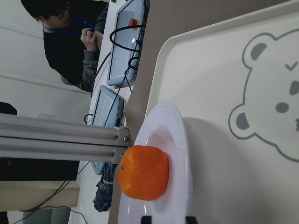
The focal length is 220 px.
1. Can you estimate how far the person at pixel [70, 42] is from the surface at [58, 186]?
0.823m.
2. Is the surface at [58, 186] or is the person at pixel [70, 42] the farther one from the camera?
The person at pixel [70, 42].
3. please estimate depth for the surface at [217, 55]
0.254m.
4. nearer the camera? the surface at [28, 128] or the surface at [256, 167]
The surface at [256, 167].
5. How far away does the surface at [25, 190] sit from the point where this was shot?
0.928m.
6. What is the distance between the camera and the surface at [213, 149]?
0.237m.
